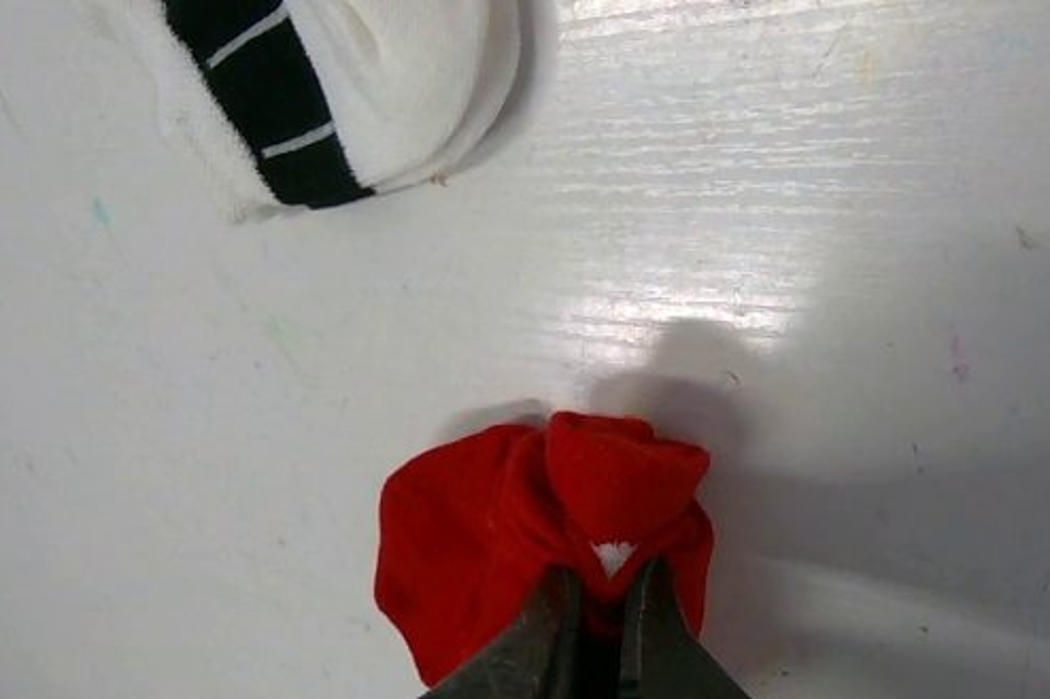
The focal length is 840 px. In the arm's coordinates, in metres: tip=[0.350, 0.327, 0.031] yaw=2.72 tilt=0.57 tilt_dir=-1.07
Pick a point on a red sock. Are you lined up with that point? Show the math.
Red sock: pixel (589, 496)
Spot straight below the gripper: (661, 520)
Gap right in the picture ≈ -0.003 m
Gap up in the picture ≈ 0.016 m
Picture right, in the arm's axes = (cos(yaw), sin(yaw)) = (cos(2.72), sin(2.72)) = (-0.912, 0.409)
Picture up, in the arm's axes = (-sin(yaw), cos(yaw)) = (-0.409, -0.912)
Move = gap right × picture right + gap up × picture up = -0.003 × (-0.912, 0.409) + 0.016 × (-0.409, -0.912) = (-0.004, -0.016) m
New position = tip + move = (0.350, 0.327) + (-0.004, -0.016) = (0.346, 0.311) m
Distance to move = √((-0.004)² + (-0.016)²) = 0.016 m
Lined up (within 0.02 m)? 0.016 < 0.02, so yes
